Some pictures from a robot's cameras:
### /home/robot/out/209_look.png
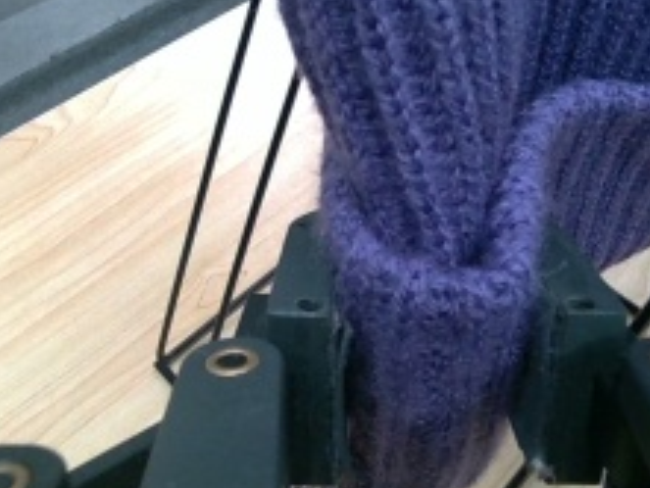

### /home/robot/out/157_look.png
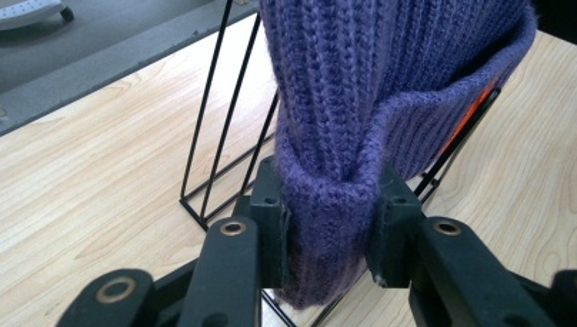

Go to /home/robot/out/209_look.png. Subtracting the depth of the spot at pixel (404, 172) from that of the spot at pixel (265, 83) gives 35.6 cm.
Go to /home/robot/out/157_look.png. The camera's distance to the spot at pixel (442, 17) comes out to 7.9 cm.
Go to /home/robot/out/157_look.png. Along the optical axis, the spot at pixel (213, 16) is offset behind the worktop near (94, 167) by 119.4 cm.
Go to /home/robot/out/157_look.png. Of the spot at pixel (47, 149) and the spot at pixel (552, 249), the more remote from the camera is the spot at pixel (47, 149).
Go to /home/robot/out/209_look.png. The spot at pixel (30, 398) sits 30.6 cm from the camera.
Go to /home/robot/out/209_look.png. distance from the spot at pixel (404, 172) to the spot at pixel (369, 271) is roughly 1.3 cm
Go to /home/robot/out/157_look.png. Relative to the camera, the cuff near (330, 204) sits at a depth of 7.3 cm.
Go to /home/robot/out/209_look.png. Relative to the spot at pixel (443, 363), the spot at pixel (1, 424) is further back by 22.1 cm.
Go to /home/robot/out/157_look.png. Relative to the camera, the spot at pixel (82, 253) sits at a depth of 25.7 cm.
